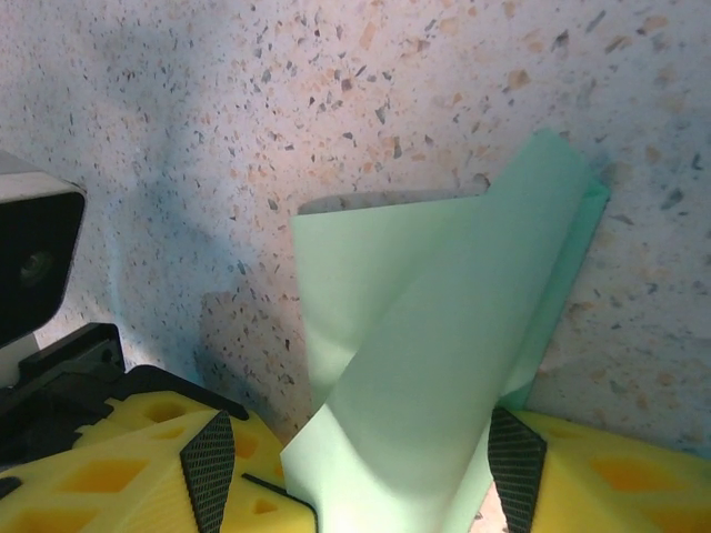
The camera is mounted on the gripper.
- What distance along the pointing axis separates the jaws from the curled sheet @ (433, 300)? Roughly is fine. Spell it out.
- one centimetre
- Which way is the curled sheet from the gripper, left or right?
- right
